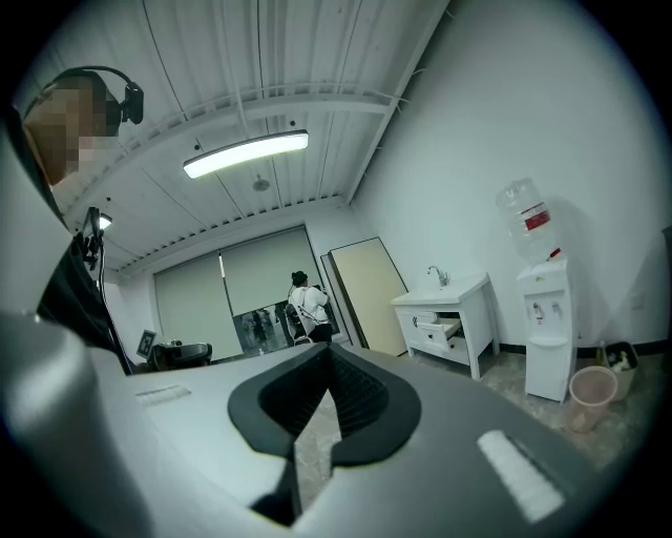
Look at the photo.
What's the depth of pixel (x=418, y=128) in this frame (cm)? Roughly 120 cm.
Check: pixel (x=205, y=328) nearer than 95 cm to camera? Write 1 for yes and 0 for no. 0
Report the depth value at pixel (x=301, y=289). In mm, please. Roughly 2039 mm.
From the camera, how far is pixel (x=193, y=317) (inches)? Roughly 91 in.
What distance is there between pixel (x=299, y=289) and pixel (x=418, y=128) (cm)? Roughly 232 cm.
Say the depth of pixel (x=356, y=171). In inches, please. Roughly 89 in.
